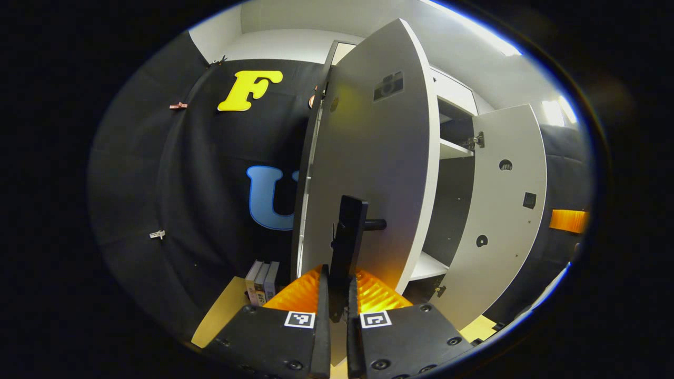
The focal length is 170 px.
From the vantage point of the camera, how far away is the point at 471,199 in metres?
0.390

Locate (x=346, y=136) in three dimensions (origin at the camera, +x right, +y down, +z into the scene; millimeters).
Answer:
(8, -81, 205)

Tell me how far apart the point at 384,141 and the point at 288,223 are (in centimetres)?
63.1

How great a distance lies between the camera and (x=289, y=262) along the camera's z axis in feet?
2.312

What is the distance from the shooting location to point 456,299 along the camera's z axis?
0.312m

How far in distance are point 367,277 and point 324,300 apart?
41 millimetres

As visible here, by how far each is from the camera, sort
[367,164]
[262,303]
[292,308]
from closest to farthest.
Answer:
[292,308], [367,164], [262,303]

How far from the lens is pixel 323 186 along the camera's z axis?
251mm

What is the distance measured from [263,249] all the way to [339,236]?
0.683m

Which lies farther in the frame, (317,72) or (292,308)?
(317,72)

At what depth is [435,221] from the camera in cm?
55.9

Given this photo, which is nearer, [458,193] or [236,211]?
[458,193]

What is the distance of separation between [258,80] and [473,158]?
0.904 metres

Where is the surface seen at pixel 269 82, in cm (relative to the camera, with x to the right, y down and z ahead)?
(-31.8, -56.4, 56.0)

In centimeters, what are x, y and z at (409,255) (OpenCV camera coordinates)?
(4.8, 4.9, 10.5)

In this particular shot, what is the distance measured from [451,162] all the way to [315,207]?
507 mm

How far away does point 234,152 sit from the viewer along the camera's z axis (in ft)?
1.849

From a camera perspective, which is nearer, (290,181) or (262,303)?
(262,303)

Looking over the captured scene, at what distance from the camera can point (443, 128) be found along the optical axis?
1.723ft

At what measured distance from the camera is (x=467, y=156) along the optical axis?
1.347 feet

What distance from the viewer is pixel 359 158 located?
0.174 metres

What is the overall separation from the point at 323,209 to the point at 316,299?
0.170 metres

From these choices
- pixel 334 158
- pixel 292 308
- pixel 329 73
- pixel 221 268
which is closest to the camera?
pixel 292 308
